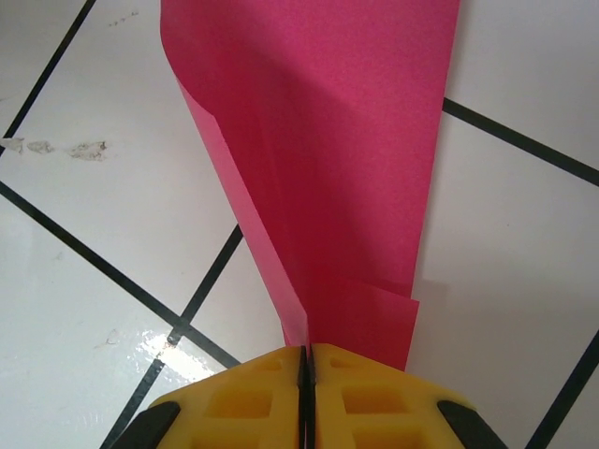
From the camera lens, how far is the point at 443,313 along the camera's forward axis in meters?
0.103

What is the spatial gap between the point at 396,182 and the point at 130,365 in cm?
10.2

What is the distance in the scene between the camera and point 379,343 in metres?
0.103

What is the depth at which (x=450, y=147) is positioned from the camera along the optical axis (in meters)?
0.107

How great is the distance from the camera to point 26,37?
0.143 metres

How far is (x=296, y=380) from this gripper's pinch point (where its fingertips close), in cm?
2.2

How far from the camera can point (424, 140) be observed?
0.350 ft

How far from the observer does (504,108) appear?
10.5cm

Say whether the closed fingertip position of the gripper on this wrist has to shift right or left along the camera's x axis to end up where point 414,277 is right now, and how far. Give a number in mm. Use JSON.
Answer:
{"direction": "right", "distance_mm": 31}

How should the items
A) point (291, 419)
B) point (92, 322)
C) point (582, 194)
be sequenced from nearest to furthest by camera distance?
1. point (291, 419)
2. point (582, 194)
3. point (92, 322)

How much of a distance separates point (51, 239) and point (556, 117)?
0.167 m

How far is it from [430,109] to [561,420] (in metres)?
0.090

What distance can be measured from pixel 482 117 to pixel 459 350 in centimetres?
6.7

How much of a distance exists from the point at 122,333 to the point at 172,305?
0.020 meters

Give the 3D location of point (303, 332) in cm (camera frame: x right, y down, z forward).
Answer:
(0.1, 2.7, 9.5)

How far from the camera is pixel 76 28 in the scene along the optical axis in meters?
0.139

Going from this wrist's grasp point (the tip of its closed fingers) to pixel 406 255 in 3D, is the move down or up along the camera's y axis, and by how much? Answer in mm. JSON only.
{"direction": "up", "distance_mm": 27}

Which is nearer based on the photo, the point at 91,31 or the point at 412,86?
the point at 412,86

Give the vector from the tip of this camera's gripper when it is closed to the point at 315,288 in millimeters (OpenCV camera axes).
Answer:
(3, -17, 15)

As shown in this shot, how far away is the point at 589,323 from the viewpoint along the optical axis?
9.5cm

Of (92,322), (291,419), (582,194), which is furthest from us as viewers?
(92,322)

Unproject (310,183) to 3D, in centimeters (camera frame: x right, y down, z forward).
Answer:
(0.3, -1.4, 11.2)

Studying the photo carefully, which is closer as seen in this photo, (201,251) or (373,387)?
(373,387)

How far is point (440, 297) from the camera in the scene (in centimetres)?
10.3

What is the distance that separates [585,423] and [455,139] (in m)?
0.081

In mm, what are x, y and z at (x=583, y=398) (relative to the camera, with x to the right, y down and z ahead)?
(73, 43, 94)
